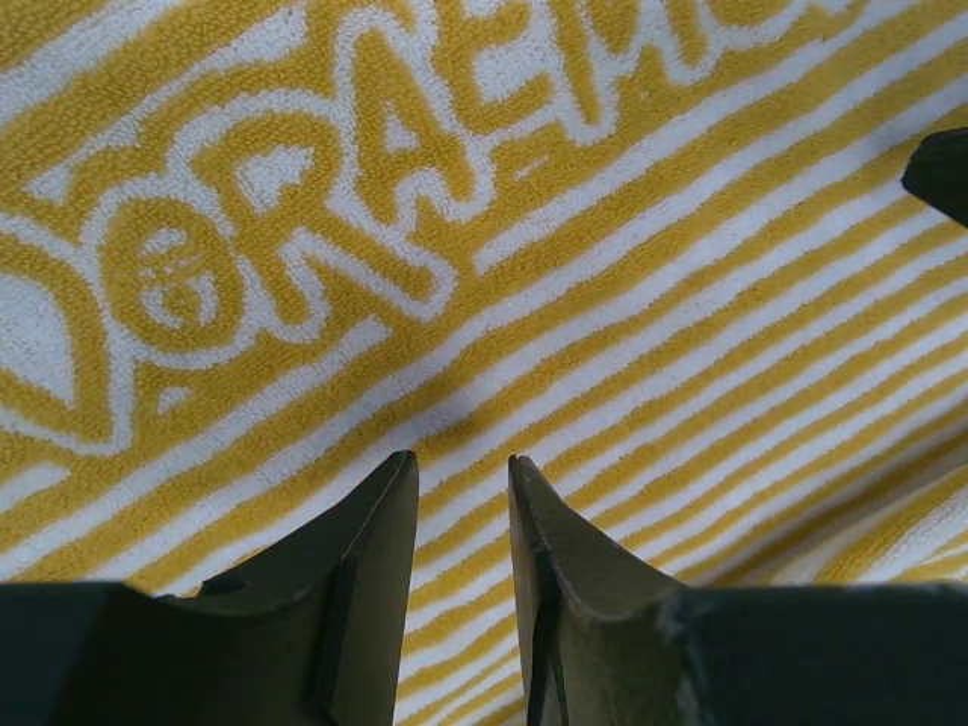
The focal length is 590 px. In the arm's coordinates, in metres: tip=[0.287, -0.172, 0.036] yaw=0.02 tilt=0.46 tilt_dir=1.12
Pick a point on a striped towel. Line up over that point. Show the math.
Striped towel: pixel (610, 241)
Spot straight below the gripper: (446, 419)
Error right in the image: about 0.044 m
Error up in the image: about 0.050 m
Image right, in the arm's axes = (cos(yaw), sin(yaw)) = (cos(0.02), sin(0.02)) = (1.000, 0.020)
Image up, in the arm's axes = (-sin(yaw), cos(yaw)) = (-0.020, 1.000)
Move = error right * image right + error up * image up = 0.044 * (1.000, 0.020) + 0.050 * (-0.020, 1.000) = (0.043, 0.051) m
New position = tip + move = (0.287, -0.172) + (0.043, 0.051) = (0.330, -0.121) m
Distance to move = sqrt(0.043^2 + 0.051^2) = 0.067 m
Lined up already (within 0.02 m)? 0.067 >= 0.02, so no
